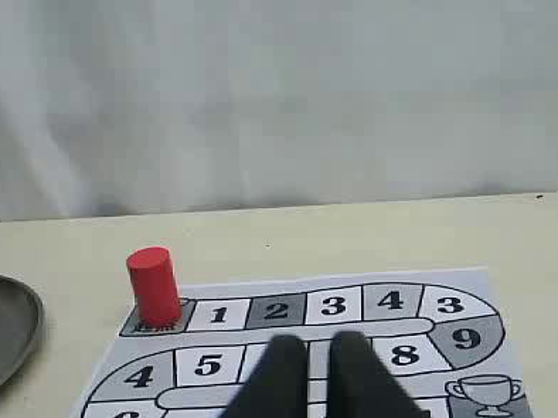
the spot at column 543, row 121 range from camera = 68.3 centimetres
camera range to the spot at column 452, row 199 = 71.6 centimetres
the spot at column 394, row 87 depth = 68.6 centimetres
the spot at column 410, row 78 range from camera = 68.1 centimetres
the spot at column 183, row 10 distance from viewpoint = 68.0 centimetres
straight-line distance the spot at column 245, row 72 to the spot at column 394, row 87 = 14.8 centimetres
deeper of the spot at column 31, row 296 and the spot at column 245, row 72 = The spot at column 245, row 72
